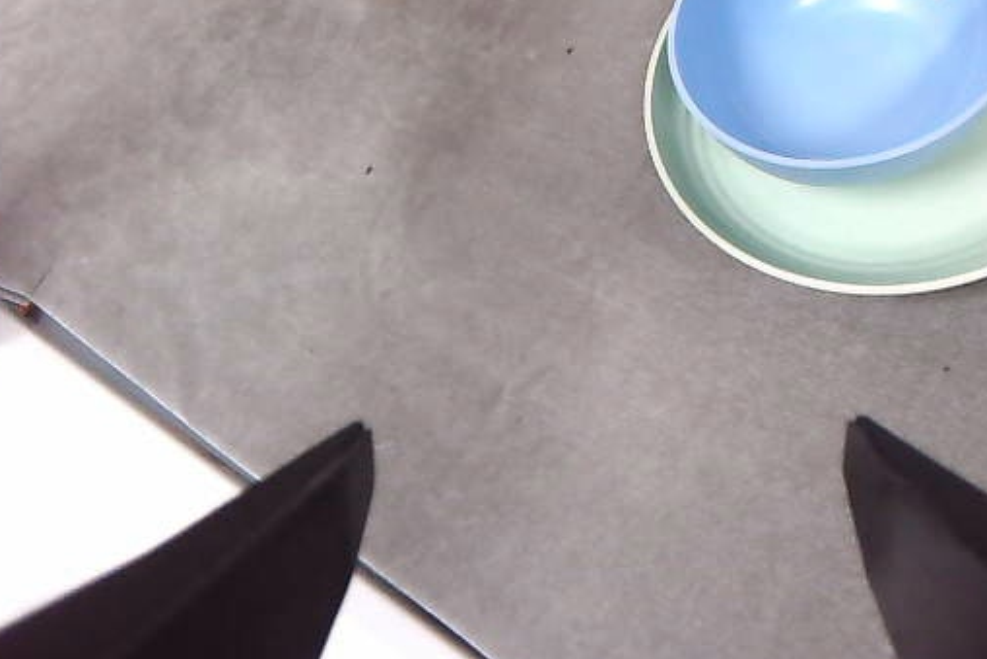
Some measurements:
Assuming the blue bowl @ (850,26) does not move, does the gripper need to slide leftward to line up with it? True or false? False
With a forward move of 200 millimetres, do the fingertips end up short of where they'd be level with the blue bowl @ (850,26)? True or false? True
